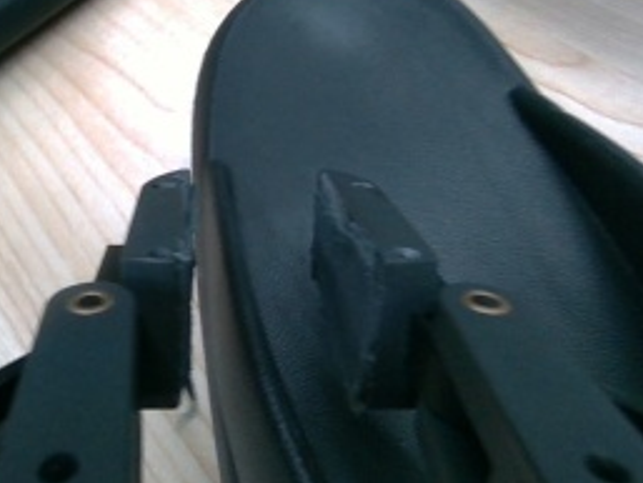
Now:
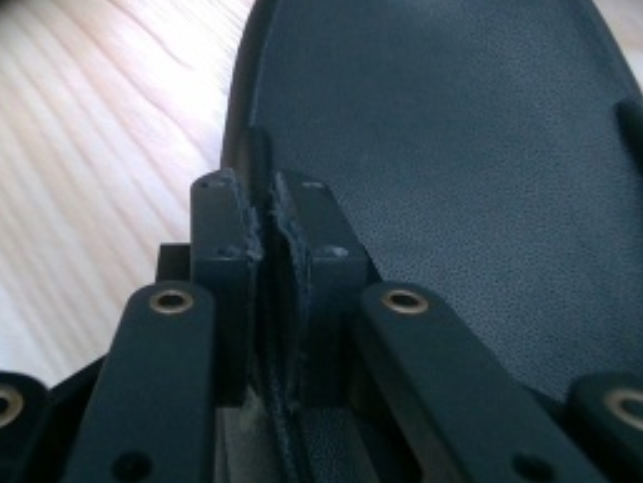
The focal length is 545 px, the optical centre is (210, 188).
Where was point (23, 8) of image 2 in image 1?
[20, 69]
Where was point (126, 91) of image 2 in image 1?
[112, 134]
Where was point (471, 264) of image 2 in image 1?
hidden
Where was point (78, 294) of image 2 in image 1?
hidden
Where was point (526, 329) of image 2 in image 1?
hidden
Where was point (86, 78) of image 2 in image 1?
[76, 126]
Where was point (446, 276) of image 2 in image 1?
hidden
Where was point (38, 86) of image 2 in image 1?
[34, 135]
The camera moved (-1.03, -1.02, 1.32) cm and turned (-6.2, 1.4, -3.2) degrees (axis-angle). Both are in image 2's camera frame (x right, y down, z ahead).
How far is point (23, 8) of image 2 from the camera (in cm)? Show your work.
In image 1: (20, 69)
Lens distortion: small
Corrected for the turn = (20, 69) rotated by (6.2, -1.4, 3.2) degrees = (8, -7)
Disparity in x = 8 − 23 = -15 px
Pixels from centre = 8 − 210 = -202 px
Depth = (focal length × move right − pixels from centre × move ahead) / disparity = (545 × (-1.03) − (-202) × 1.32) / (-15) = (-561.35 − (-266.64)) / (-15) = -294.71 / (-15) = 19.6 cm
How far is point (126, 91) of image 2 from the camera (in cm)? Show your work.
In image 1: (112, 134)
Lens distortion: small
Corrected for the turn = (112, 134) rotated by (6.2, -1.4, 3.2) degrees = (101, 67)
Disparity in x = 101 − 126 = -25 px
Pixels from centre = 101 − 210 = -109 px
Depth = (focal length × move right − pixels from centre × move ahead) / disparity = (545 × (-1.03) − (-109) × 1.32) / (-25) = (-561.35 − (-143.88)) / (-25) = -417.47 / (-25) = 16.7 cm
